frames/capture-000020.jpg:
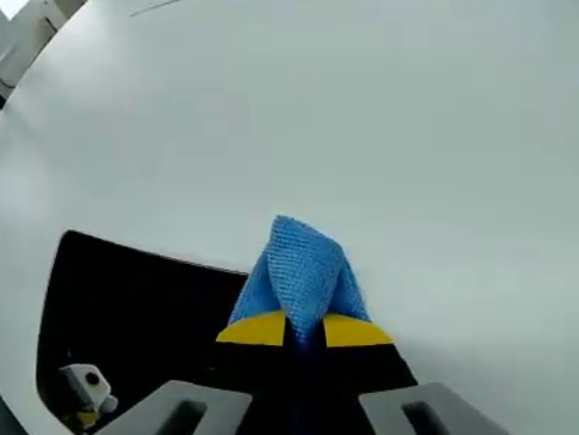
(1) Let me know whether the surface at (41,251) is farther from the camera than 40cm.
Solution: No.
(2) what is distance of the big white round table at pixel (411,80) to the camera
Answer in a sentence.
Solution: In this image, the depth of the big white round table at pixel (411,80) is roughly 18.2cm.
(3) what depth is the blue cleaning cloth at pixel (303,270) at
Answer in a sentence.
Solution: The camera sees the blue cleaning cloth at pixel (303,270) at a depth of 10.5cm.
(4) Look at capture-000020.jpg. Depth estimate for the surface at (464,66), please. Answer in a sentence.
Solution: The estimated depth of the surface at (464,66) from the camera is 17.7cm.
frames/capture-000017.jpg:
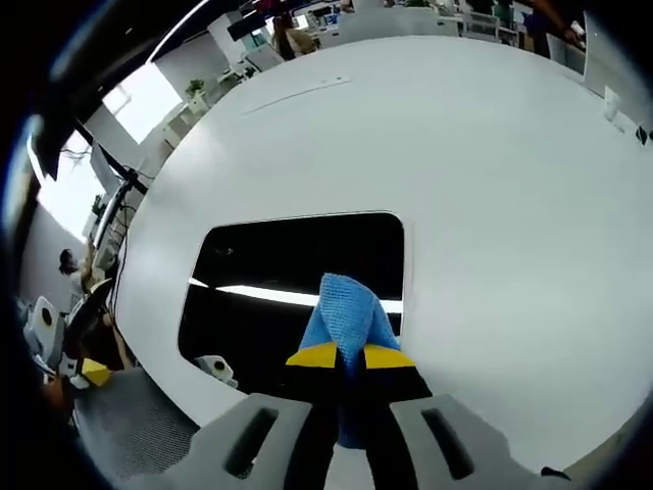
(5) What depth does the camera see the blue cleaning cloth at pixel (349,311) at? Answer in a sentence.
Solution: The z-distance from the camera to the blue cleaning cloth at pixel (349,311) is 10.2cm.
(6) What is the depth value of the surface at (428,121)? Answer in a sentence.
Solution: The camera is separated from the surface at (428,121) by 21.5cm.
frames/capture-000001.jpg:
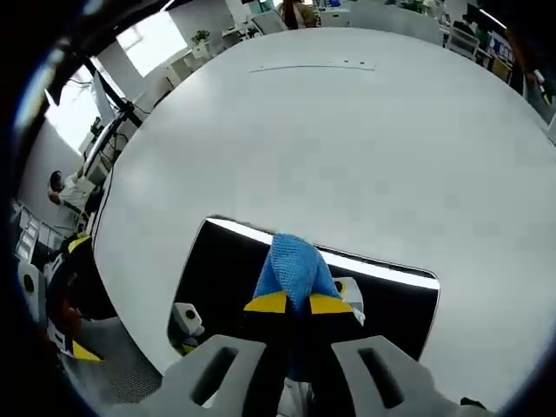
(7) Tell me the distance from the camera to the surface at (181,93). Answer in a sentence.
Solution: The distance from the camera to the surface at (181,93) is 46.8cm.
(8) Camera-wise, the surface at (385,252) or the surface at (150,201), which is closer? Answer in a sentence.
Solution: Of the surface at (150,201) and the surface at (385,252), the one nearer the lens is the surface at (385,252).
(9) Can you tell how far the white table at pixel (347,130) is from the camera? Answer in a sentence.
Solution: The distance from the camera to the white table at pixel (347,130) is 19.5cm.
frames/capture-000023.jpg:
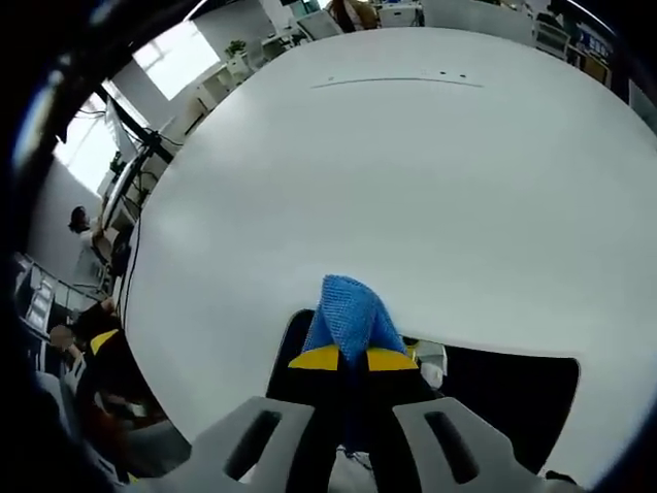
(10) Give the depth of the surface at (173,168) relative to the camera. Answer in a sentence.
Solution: In camera coordinates, the surface at (173,168) has a depth of 46.2cm.
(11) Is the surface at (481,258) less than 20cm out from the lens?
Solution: Yes.
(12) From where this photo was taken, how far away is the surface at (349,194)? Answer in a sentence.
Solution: The estimated depth of the surface at (349,194) from the camera is 19.5cm.
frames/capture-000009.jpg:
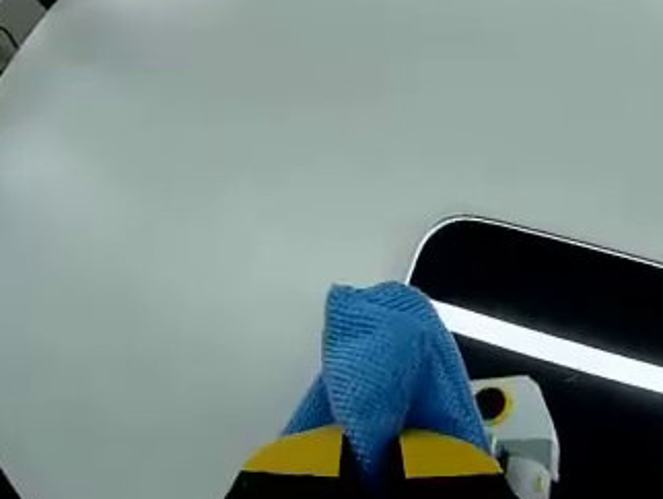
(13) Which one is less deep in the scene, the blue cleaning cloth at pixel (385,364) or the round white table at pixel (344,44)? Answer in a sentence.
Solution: When the blue cleaning cloth at pixel (385,364) and the round white table at pixel (344,44) are compared by distance to the camera, the closer is the blue cleaning cloth.
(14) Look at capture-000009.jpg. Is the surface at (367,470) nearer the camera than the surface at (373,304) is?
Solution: Yes.
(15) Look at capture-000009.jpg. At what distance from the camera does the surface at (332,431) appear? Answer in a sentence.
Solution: Along the camera's viewing axis, the surface at (332,431) is 9.8cm out.
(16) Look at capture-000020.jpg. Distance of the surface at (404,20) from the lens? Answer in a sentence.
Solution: Measured from the camera, the surface at (404,20) is 20.9cm away.
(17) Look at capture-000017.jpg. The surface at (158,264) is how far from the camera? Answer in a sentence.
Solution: The range from the camera to the surface at (158,264) is 26.3cm.
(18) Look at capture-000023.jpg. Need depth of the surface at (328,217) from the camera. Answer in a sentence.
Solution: The surface at (328,217) has a depth from the camera of 19.2cm.
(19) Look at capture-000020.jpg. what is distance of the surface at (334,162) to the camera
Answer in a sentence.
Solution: Measured from the camera, the surface at (334,162) is 17.1cm away.
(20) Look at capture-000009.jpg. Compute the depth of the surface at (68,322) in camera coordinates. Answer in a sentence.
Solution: The depth of the surface at (68,322) is 21.1cm.
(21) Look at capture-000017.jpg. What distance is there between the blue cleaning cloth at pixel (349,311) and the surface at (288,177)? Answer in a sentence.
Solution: The real-world distance between the blue cleaning cloth at pixel (349,311) and the surface at (288,177) is approximately 18.8cm.
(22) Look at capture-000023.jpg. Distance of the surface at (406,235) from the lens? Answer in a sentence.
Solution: The surface at (406,235) sits 15.9cm from the camera.
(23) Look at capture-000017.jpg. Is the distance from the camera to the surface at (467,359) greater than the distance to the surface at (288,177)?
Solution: No.
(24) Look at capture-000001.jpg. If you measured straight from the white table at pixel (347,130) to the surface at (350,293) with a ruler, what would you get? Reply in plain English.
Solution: Straight-line distance, the white table at pixel (347,130) to the surface at (350,293): 17.7cm.
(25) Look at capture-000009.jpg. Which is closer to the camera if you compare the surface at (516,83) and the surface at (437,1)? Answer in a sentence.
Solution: Weighing the surface at (516,83) against the surface at (437,1) for camera distance, the nearer is the surface at (516,83).
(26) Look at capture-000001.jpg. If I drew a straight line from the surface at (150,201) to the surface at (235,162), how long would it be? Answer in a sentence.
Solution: Taking depth into account, the surface at (150,201) and the surface at (235,162) are 16.6cm apart.
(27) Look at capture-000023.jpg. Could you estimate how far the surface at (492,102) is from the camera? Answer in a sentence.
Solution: The camera is separated from the surface at (492,102) by 18.8cm.
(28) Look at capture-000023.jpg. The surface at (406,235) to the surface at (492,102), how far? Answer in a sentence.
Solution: distance from the surface at (406,235) to the surface at (492,102) is roughly 26.2cm
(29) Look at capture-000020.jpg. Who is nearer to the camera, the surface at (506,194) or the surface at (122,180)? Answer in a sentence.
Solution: Between the surface at (506,194) and the surface at (122,180), the one that comes first in depth is the surface at (506,194).
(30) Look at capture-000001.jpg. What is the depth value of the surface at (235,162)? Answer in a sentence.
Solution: The distance between the lens and the surface at (235,162) is 21.5cm.
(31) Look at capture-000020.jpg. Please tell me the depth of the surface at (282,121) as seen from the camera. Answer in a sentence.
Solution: From where the picture was taken, the surface at (282,121) is about 19.1cm away.
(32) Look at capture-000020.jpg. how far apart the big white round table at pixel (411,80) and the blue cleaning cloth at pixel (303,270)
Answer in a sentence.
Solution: Measured point to point, the big white round table at pixel (411,80) and the blue cleaning cloth at pixel (303,270) are 16.1cm apart.
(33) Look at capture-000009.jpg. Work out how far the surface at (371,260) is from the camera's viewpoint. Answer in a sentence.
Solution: Measured from the camera, the surface at (371,260) is 16.5cm away.
